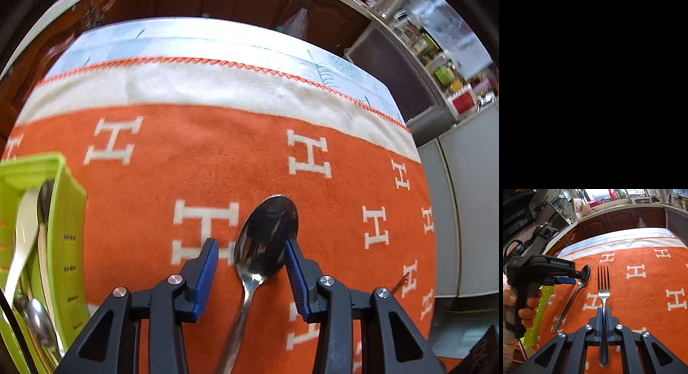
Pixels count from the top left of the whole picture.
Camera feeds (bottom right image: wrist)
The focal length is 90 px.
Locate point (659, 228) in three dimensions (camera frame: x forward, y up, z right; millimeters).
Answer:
(295, 283, 316)

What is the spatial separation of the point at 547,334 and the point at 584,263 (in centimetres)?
25.8

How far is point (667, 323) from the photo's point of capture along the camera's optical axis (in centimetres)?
9.4

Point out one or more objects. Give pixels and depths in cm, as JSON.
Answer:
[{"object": "spoon", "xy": [573, 297], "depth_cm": 21.6}, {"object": "steel fork", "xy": [604, 293], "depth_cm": 14.6}]

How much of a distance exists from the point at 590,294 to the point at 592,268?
0.095 m

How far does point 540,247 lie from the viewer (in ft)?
0.410

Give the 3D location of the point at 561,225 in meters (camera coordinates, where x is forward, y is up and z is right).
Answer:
(0.885, 0.715, -0.445)

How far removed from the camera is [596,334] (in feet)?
0.230

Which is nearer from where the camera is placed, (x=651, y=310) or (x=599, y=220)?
(x=651, y=310)

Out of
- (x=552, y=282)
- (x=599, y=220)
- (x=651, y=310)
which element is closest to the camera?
(x=651, y=310)

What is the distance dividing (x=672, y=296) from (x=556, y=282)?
26.6 centimetres

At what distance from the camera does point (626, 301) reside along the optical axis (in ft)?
0.511

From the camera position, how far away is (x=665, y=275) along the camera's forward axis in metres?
0.148

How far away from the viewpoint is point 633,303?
14.7cm

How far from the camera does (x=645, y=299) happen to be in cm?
14.0

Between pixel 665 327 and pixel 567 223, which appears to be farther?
pixel 567 223

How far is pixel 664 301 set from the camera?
11.9cm

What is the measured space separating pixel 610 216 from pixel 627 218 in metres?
0.204
